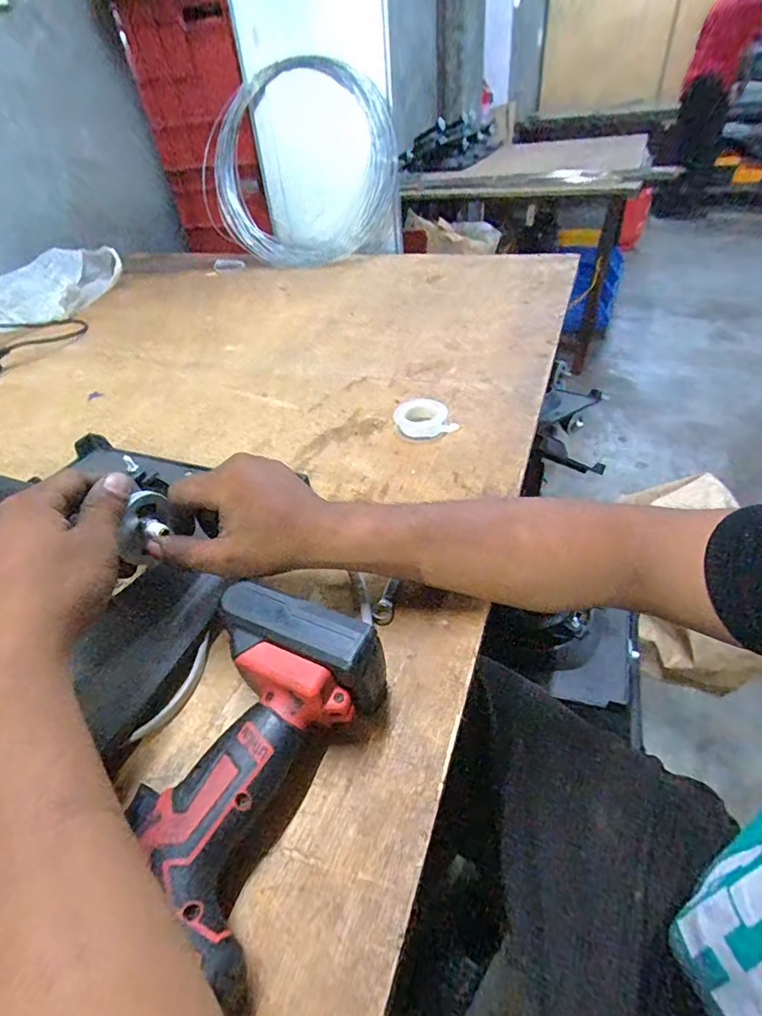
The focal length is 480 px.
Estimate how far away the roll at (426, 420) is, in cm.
56.7
